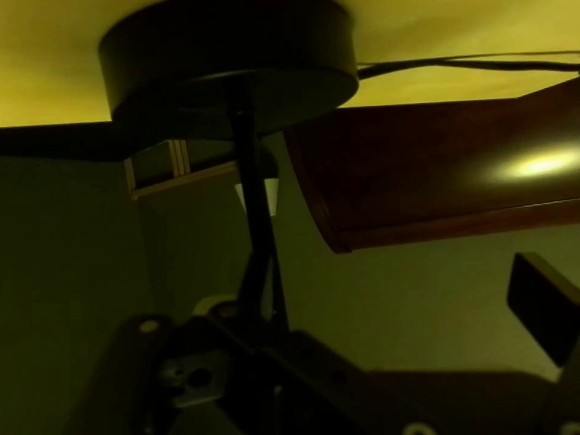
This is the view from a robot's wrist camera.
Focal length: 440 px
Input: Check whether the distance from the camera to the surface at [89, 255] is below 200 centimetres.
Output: no
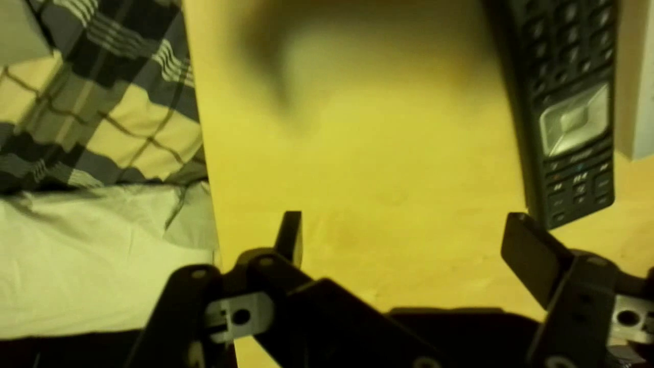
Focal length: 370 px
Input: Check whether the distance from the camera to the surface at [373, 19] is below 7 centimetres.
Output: no
